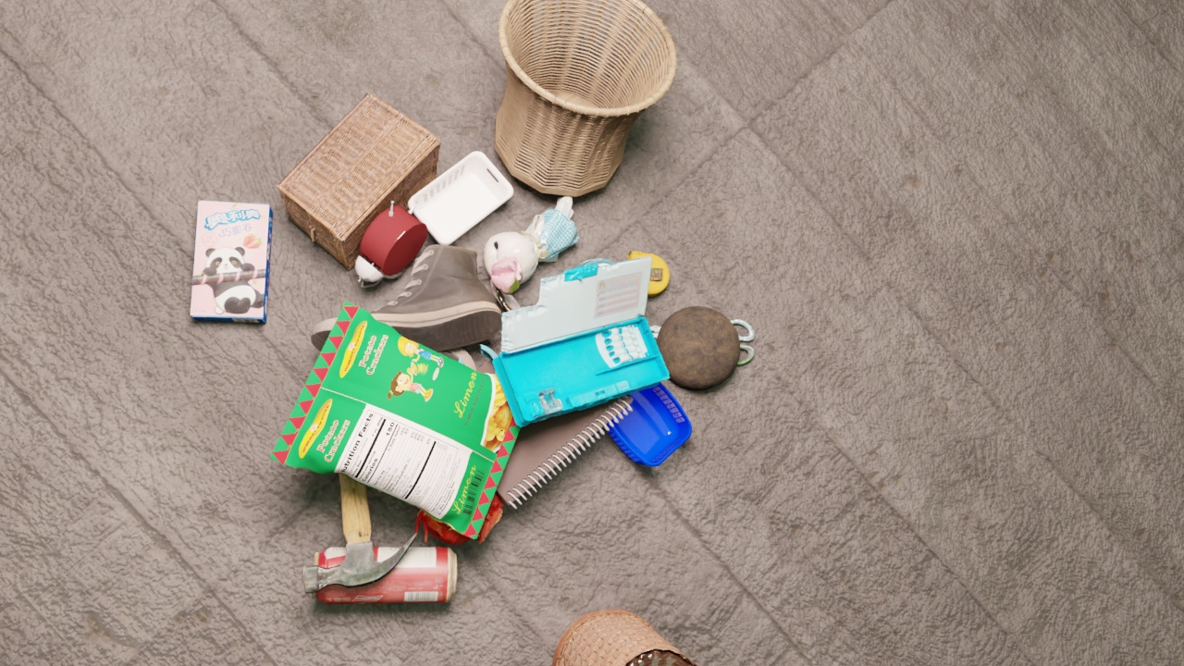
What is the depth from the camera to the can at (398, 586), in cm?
104.1
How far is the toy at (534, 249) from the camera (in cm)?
115.4
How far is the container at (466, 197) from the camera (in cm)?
116.2
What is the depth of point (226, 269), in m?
1.070
